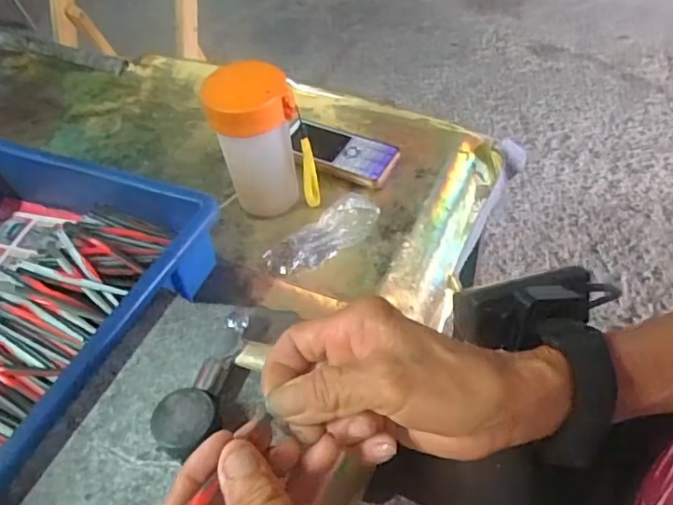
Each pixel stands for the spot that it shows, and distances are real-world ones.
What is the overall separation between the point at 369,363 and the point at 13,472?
24.5 centimetres

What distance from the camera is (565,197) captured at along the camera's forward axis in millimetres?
1267

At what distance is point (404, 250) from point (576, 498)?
239 mm

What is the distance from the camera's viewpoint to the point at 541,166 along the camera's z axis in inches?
53.11

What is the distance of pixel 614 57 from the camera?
1.617m

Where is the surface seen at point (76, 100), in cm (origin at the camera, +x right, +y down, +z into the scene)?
(-32.2, -18.9, 69.5)

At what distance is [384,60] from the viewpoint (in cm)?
168.3

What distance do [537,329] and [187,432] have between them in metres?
0.204

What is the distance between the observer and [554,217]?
4.036ft

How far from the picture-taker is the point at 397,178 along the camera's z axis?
0.563m

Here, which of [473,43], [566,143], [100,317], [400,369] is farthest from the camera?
[473,43]

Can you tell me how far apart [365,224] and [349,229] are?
1.6 cm

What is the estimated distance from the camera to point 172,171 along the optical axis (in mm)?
595

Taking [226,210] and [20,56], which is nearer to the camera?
[226,210]

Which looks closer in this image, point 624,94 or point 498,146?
point 498,146

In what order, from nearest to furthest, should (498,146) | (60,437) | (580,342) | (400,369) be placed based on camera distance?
(400,369) → (580,342) → (60,437) → (498,146)

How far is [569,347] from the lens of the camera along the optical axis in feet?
0.879

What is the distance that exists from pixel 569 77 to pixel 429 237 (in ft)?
4.266

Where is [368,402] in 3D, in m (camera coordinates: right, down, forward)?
(0.014, 0.063, 0.236)

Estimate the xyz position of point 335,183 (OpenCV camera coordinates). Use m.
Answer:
(-0.001, -0.070, 0.567)

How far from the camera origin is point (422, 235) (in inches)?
20.17

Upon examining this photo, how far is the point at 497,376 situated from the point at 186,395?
0.637 feet

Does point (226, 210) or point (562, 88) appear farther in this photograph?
point (562, 88)
